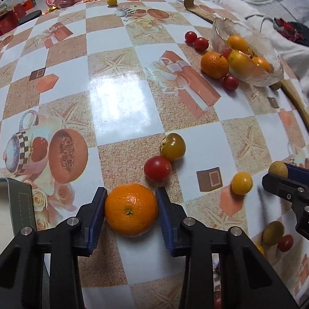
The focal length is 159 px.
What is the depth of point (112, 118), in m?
0.15
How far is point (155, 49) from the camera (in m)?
0.18
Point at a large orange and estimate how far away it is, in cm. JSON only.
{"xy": [130, 210], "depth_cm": 9.5}
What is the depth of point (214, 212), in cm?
12.1
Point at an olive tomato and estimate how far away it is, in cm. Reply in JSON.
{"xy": [173, 143], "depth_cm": 12.1}
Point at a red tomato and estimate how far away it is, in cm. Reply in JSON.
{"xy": [157, 168], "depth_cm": 11.8}
